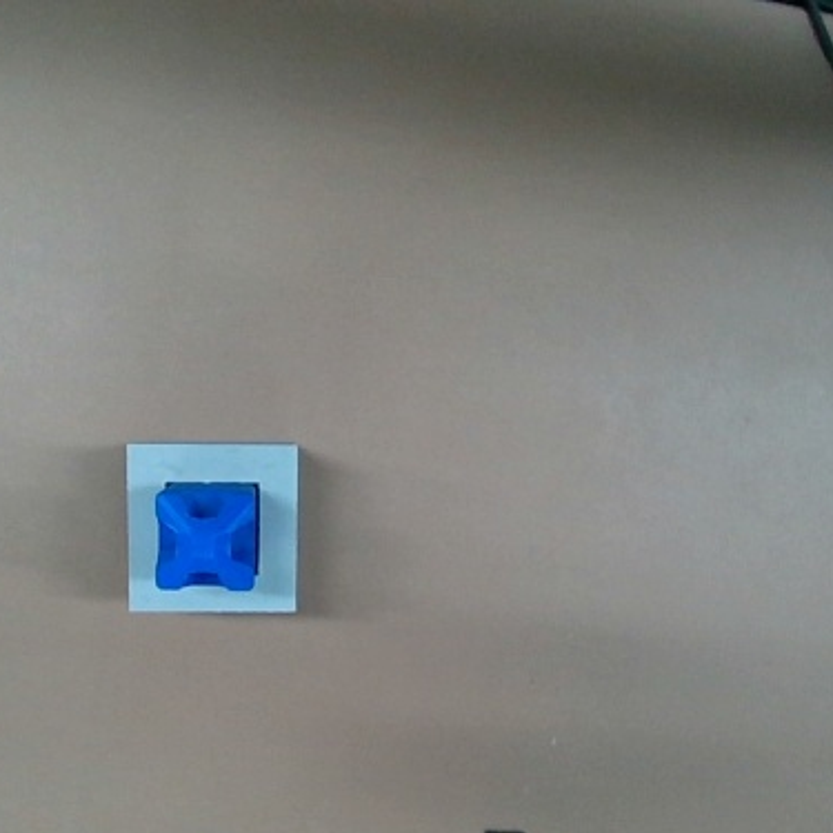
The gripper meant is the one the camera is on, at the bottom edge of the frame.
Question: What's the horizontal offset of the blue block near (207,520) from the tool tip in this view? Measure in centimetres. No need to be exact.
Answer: Should be 3 cm to the left.

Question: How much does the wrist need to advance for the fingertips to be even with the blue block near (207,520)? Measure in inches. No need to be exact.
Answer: It's 9 in.

